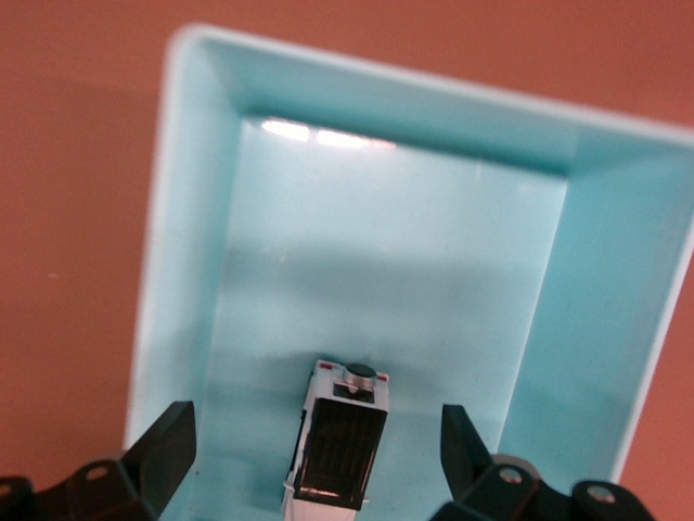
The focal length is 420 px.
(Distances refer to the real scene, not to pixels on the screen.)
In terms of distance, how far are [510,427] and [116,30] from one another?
0.376 m

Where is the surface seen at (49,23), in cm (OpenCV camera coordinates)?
(-18.5, -14.7, 25.7)

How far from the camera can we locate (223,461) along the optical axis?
1.012 ft

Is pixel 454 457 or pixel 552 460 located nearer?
pixel 454 457

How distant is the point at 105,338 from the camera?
0.289m

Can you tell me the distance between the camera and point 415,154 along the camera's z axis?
279mm

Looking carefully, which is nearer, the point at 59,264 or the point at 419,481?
the point at 59,264

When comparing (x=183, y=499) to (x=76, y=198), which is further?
(x=183, y=499)

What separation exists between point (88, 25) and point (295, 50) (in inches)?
6.98

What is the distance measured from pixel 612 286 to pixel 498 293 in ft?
0.259

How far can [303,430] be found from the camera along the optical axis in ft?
0.841

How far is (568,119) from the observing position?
0.588ft

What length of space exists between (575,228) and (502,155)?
67 millimetres

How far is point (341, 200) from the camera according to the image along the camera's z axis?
0.282 meters

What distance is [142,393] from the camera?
0.643ft

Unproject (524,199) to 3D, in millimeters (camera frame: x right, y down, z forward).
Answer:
(120, -43, 287)

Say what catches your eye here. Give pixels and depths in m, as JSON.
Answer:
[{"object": "jeep", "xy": [338, 445], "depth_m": 0.252}]

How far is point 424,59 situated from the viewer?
271mm
